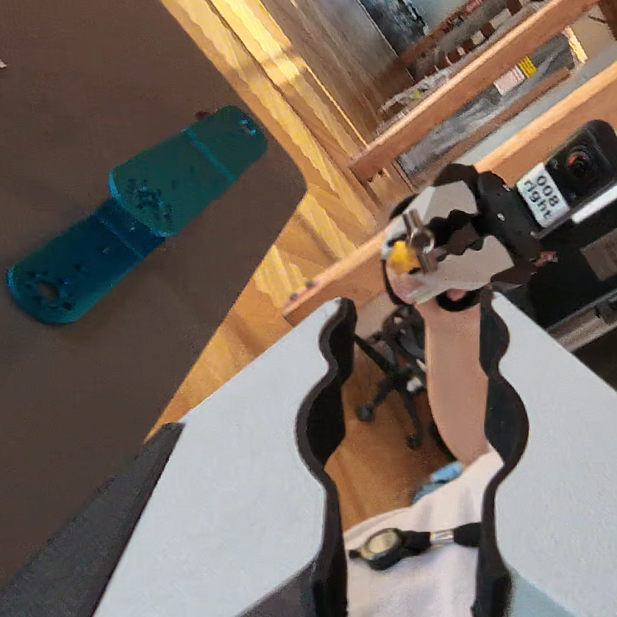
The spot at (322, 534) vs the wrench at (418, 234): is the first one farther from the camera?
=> no
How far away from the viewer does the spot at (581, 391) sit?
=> 9.2 centimetres
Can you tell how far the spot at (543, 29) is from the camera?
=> 391.6 centimetres
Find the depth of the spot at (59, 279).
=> 23.1 centimetres
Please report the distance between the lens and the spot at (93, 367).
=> 22.0 centimetres
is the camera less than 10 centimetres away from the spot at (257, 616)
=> yes
